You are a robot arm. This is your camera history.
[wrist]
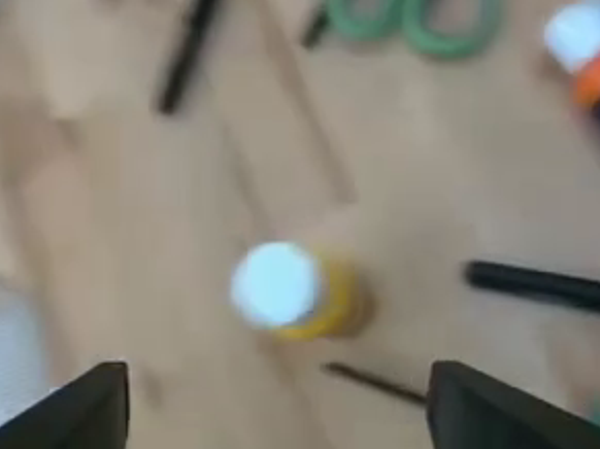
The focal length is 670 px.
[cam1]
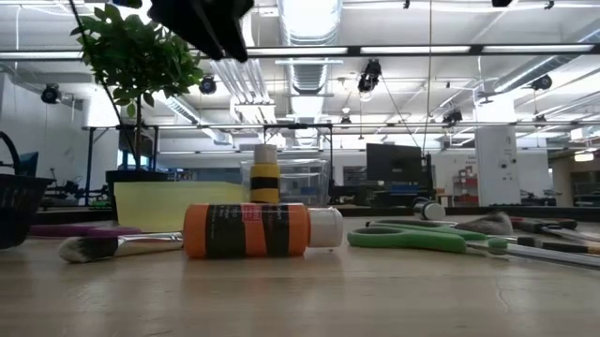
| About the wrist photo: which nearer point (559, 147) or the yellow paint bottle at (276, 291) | The yellow paint bottle at (276, 291) |
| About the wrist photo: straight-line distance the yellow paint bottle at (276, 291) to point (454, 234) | 4.5 in |
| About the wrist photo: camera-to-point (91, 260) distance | 13.1 in |
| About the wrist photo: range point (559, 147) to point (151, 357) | 8.0 in |
